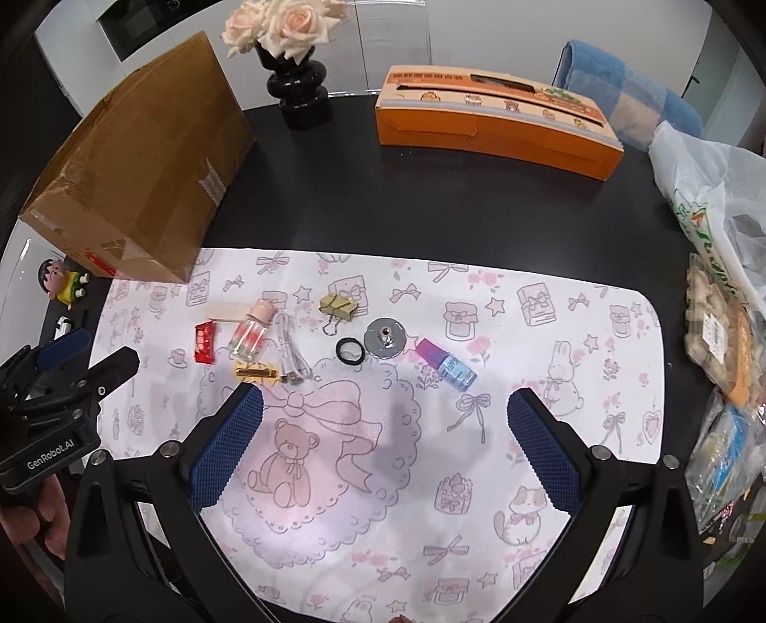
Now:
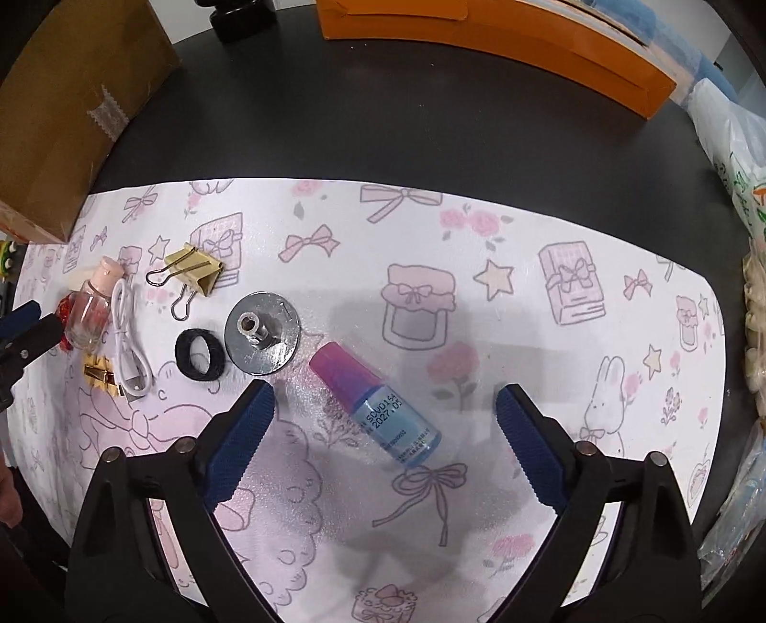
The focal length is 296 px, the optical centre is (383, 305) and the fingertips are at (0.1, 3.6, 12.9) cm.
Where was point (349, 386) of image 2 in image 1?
[435, 357]
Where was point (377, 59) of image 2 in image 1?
[420, 166]
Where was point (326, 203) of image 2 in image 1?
[411, 272]
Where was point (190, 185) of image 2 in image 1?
[318, 255]
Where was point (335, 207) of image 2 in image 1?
[415, 274]
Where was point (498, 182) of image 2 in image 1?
[499, 249]
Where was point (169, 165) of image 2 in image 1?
[290, 236]
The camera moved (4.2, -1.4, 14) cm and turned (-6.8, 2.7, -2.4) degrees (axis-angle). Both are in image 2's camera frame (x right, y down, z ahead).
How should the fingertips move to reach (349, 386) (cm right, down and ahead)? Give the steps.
Same point in image 1: (435, 357)
Lens distortion: small
Corrected for the turn = (435, 357) rotated by (6.8, -2.7, 2.4) degrees = (419, 323)
Disparity in x = 419 - 349 = 70 px
Pixels from centre = 419 - 383 = 36 px
Depth = (focal length × move right - pixels from centre × move ahead) / disparity = (296 × 4.2 - 36 × 14) / 70 = (1243.2 - 504) / 70 = 739.2 / 70 = 10.6 cm
Right of the camera ≈ -1.3 cm
Down from the camera ≈ 3.0 cm
Offset = (right, down, depth) - fingertips = (-1.3, 3.0, 10.6) - (0.1, 3.6, 12.9) = (-1.4, -0.6, -2.3) cm
Between the fingers? maybe
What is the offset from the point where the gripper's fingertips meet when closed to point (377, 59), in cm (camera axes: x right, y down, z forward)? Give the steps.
Same point in image 1: (420, 166)
Lens distortion: too large to triangulate
Estimated depth ≈ 16.9 cm
Right of the camera ≈ -0.5 cm
Down from the camera ≈ -18.8 cm
Offset = (right, down, depth) - fingertips = (-0.5, -18.8, 16.9) - (0.1, 3.6, 12.9) = (-0.6, -22.4, 4.0) cm
Between the fingers? no
